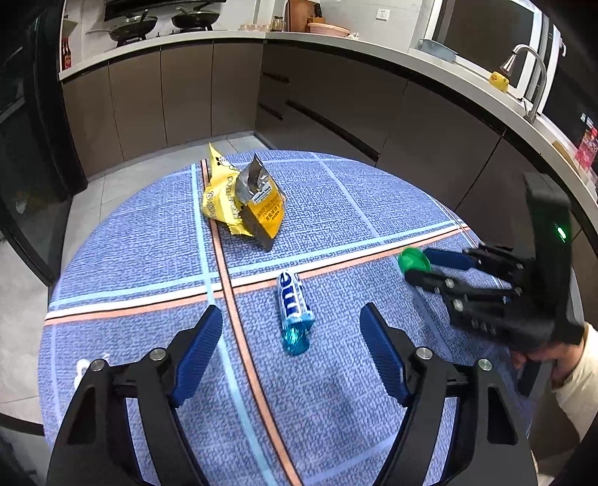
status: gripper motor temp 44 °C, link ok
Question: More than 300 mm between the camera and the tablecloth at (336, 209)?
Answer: no

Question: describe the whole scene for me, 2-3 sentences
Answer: A round table with a blue striped cloth stands in a kitchen, with a crumpled yellow and black packet and a small blue and white wrapped item on it. Black gripper jaws with blue pads reach in from the bottom, and a hand on the right holds another black gripper next to a round green object. Behind the table are brown cabinets, a pale counter with pans on a stove, and a sink tap by the window.

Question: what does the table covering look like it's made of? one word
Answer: Fabric

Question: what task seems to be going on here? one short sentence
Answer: Someone seems to be using handheld grippers to pick up or clear small items from a table.

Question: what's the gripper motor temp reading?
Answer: 44 °C

